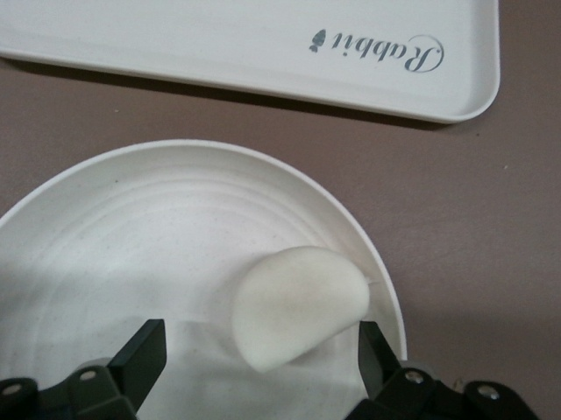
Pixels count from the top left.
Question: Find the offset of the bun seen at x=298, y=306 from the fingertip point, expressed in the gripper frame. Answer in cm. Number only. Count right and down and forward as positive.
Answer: (1.7, -2.6, -2.4)

